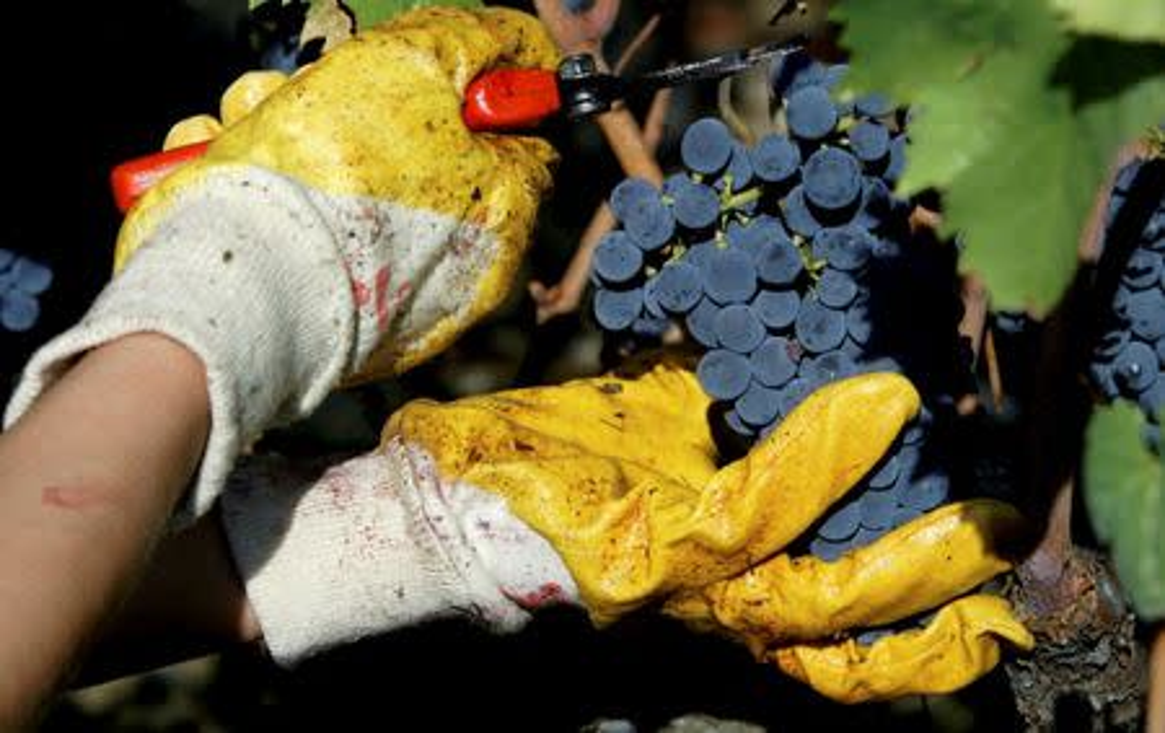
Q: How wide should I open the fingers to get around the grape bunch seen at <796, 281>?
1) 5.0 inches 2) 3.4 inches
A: 2)
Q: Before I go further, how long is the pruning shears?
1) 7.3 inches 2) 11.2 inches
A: 1)
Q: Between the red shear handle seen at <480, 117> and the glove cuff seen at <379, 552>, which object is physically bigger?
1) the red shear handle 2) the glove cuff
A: 1)
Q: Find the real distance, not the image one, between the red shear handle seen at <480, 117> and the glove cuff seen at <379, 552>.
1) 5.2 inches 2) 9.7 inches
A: 1)
